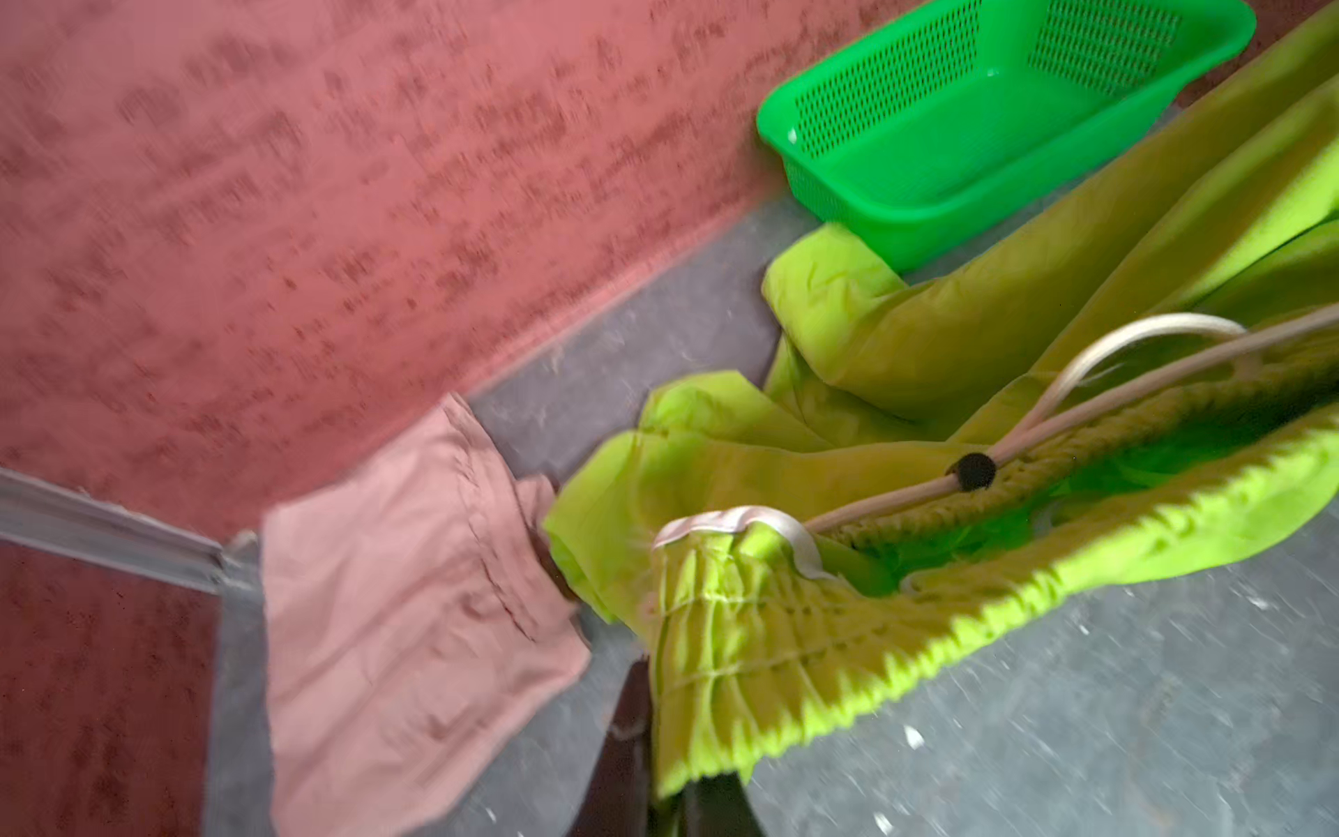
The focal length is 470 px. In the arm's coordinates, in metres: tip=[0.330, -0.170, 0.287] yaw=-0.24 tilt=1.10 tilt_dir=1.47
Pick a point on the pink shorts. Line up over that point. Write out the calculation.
Pink shorts: pixel (425, 640)
Spot straight below the gripper: (772, 747)
Offset right in the image ≈ -0.253 m
Offset up in the image ≈ 0.069 m
Image right, in the arm's axes = (cos(yaw), sin(yaw)) = (cos(-0.24), sin(-0.24)) = (0.971, -0.238)
Image up, in the arm's axes = (-sin(yaw), cos(yaw)) = (0.238, 0.971)
Move = offset right · image right + offset up · image up = -0.253 · (0.971, -0.238) + 0.069 · (0.238, 0.971) = (-0.229, 0.127) m
Goal = tip + move = (0.330, -0.170) + (-0.229, 0.127) = (0.101, -0.043) m
Length of the move = √((-0.229)² + 0.127²) = 0.262 m
Lined up before the move (within 0.02 m)? 0.262 ≥ 0.02, so no
